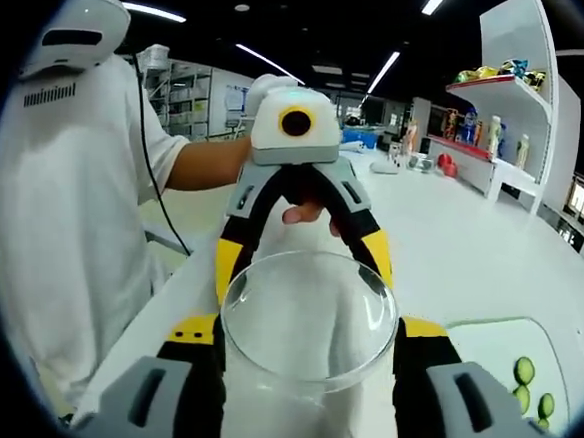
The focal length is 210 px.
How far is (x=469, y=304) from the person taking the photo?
0.156m

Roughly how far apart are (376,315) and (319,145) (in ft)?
0.439

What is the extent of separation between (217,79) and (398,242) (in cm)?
617.9

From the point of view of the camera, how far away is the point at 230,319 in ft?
0.357

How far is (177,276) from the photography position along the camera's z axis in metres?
0.190

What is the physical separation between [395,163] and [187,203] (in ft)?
6.905

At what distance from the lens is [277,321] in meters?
0.118

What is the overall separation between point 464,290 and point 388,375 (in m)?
0.153

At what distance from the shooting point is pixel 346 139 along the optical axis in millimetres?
1138

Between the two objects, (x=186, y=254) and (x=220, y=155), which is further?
(x=186, y=254)

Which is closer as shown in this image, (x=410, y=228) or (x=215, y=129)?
(x=410, y=228)

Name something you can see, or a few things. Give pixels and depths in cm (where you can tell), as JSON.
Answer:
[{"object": "cutting board", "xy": [488, 352]}, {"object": "white shirt", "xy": [68, 207]}, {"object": "table", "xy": [478, 247], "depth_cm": 25.4}]

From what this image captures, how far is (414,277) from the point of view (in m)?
0.204

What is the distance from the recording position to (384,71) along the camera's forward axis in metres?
4.089

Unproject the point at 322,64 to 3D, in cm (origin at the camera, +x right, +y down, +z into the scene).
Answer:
(74.3, -430.6, 468.0)

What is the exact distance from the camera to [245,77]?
5509 millimetres

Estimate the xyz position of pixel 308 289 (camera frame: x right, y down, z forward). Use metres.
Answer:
(0.011, 0.048, 0.138)

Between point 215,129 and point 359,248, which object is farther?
point 215,129
